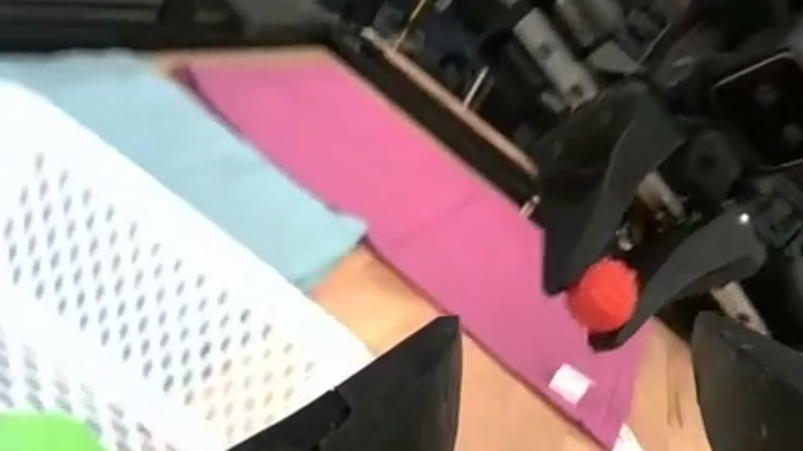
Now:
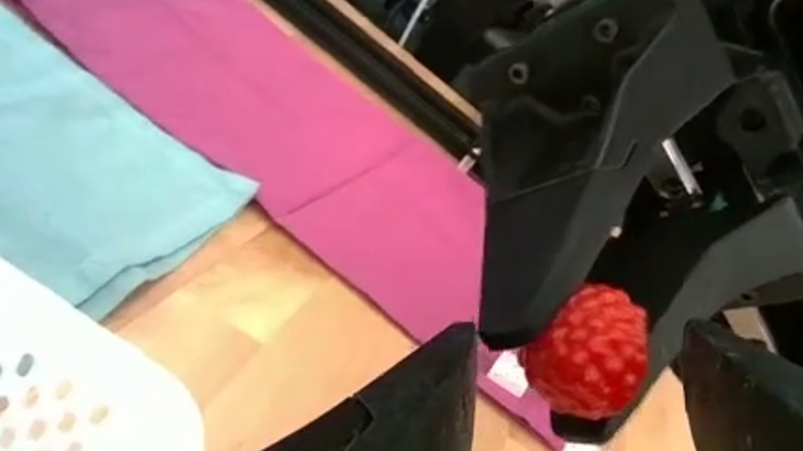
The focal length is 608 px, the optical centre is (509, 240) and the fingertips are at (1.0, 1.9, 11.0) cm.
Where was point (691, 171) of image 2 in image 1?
[679, 200]
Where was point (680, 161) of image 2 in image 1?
[668, 193]
